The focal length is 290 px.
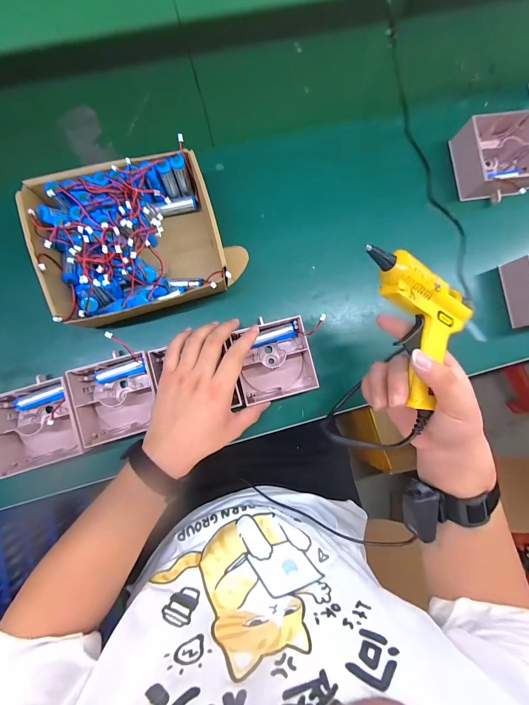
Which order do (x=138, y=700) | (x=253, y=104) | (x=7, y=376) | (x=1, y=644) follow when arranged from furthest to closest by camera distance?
1. (x=253, y=104)
2. (x=7, y=376)
3. (x=1, y=644)
4. (x=138, y=700)

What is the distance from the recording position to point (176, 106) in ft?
1.490

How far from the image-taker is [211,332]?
358 mm

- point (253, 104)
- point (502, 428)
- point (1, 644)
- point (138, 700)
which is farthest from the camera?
point (502, 428)

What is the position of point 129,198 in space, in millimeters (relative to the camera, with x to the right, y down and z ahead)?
(-163, -185, 345)

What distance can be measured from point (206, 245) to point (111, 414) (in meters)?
0.282

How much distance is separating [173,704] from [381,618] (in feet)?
0.623

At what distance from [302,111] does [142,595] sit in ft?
2.250

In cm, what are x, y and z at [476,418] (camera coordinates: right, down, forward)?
(20.9, 6.5, 28.3)

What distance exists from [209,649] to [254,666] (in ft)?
0.152

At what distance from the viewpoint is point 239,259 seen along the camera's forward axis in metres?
0.425

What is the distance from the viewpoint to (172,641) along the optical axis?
0.276m

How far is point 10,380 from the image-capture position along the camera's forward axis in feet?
1.418

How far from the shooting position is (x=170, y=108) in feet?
1.484

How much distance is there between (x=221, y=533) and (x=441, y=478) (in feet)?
0.942

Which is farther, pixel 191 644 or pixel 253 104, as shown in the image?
pixel 253 104

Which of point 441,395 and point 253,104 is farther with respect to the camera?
point 253,104

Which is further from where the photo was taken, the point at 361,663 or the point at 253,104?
the point at 253,104

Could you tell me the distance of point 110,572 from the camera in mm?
327

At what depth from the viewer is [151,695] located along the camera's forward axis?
228mm

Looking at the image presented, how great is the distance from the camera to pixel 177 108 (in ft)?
1.488

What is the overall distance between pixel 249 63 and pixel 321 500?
2.416 feet

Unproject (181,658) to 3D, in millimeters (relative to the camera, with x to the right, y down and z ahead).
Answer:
(-75, 277, 259)
